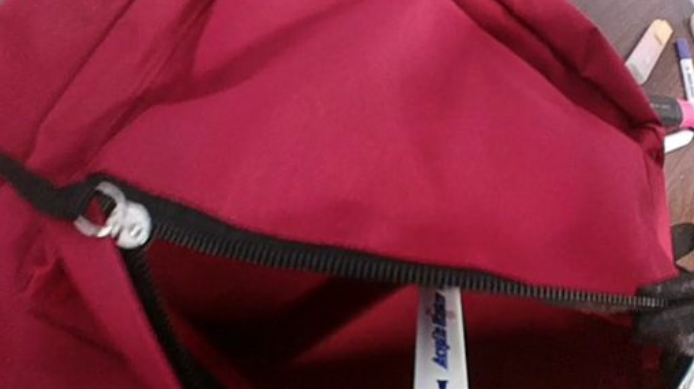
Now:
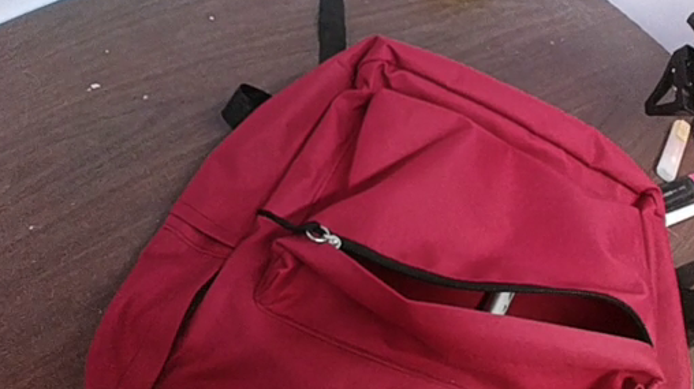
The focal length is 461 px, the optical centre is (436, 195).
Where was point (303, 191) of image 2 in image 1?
[125, 78]
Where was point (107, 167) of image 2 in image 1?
out of view
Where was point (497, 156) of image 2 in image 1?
[457, 38]
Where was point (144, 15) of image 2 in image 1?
out of view
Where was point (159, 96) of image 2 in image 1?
out of view
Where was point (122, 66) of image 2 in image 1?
out of view
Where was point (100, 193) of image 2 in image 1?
out of view
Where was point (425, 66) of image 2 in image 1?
out of view
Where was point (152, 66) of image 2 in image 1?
out of view
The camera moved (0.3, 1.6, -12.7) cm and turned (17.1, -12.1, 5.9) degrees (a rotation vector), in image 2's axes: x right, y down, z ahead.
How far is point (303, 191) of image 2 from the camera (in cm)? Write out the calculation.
In image 1: (125, 78)
Lens distortion: too large to triangulate
Depth by eye ≈ 29.4 cm
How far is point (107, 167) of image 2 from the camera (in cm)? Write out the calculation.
In image 1: out of view, so can't triangulate
Depth by eye ≈ 28.2 cm
